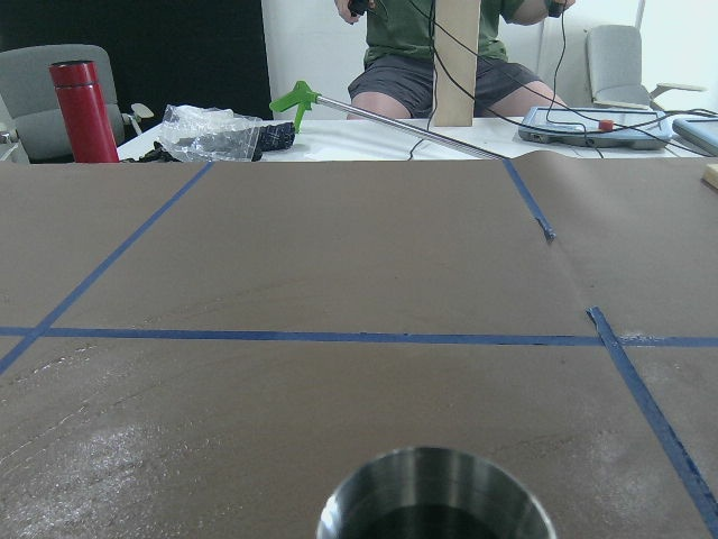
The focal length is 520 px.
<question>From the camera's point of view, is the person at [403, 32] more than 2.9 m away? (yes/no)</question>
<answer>no</answer>
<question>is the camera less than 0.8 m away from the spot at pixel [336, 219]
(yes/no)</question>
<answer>yes</answer>
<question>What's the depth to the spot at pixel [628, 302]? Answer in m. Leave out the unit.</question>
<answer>0.386</answer>
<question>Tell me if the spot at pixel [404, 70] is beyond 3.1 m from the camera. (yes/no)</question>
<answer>no</answer>
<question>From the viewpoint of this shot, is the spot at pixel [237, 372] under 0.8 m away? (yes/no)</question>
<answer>yes</answer>
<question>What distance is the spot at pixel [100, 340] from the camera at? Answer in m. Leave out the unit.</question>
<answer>0.366</answer>
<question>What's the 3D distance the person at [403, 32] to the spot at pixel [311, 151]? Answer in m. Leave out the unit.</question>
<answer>0.673</answer>
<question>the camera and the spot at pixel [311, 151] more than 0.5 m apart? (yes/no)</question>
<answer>yes</answer>
